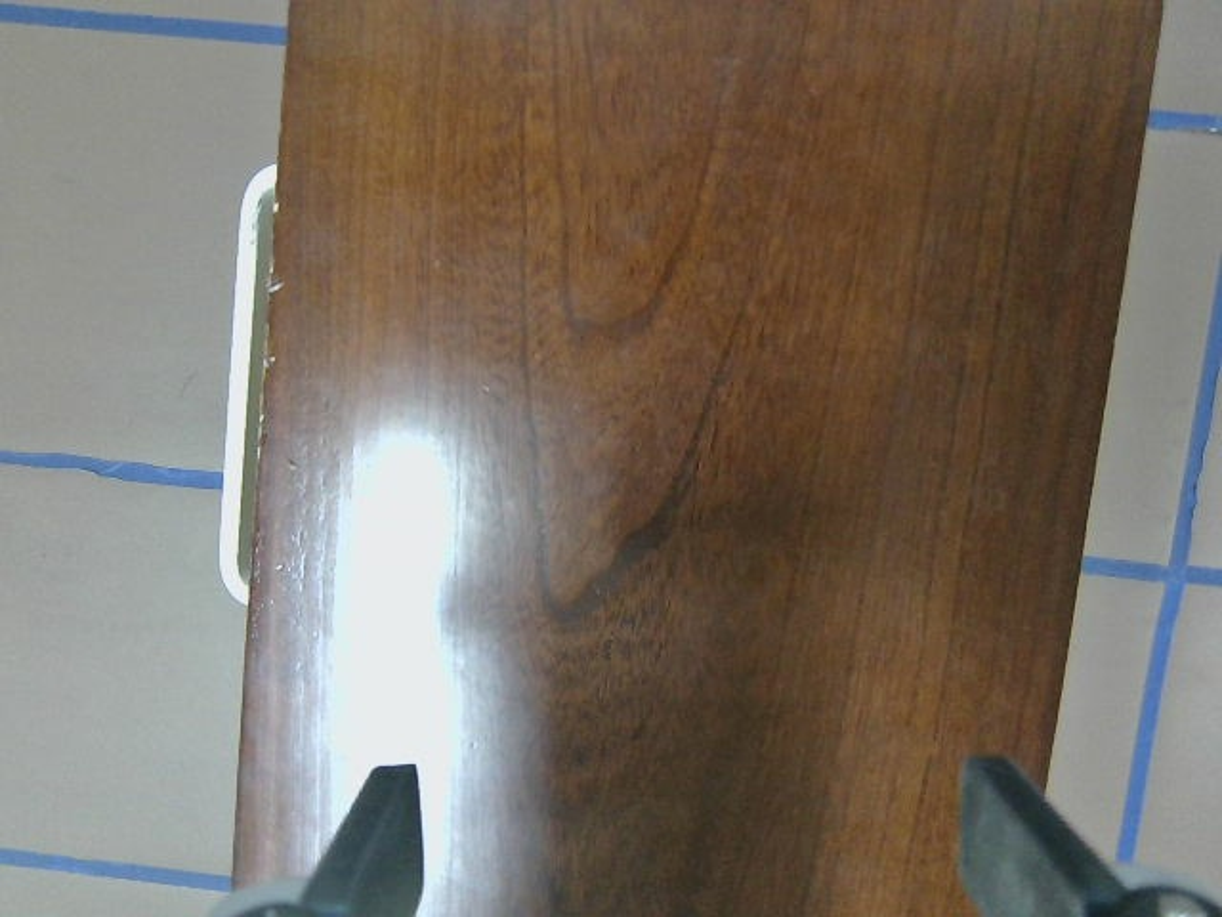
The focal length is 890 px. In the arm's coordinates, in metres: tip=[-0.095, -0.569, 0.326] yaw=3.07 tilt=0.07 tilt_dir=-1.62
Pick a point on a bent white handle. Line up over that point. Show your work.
Bent white handle: pixel (235, 438)
Spot straight below the gripper: (659, 627)
Error right in the picture ≈ -0.216 m
Error up in the picture ≈ 0.062 m
Picture right, in the arm's axes = (cos(yaw), sin(yaw)) = (cos(3.07), sin(3.07)) = (-0.997, 0.072)
Picture up, in the arm's axes = (-sin(yaw), cos(yaw)) = (-0.072, -0.997)
Move = error right · picture right + error up · picture up = -0.216 · (-0.997, 0.072) + 0.062 · (-0.072, -0.997) = (0.211, -0.077) m
Target = tip + move = (-0.095, -0.569) + (0.211, -0.077) = (0.116, -0.646) m
Distance to move = √(0.211² + (-0.077)²) = 0.225 m
Lined up to begin with (within 0.02 m)? 0.225 ≥ 0.02, so no
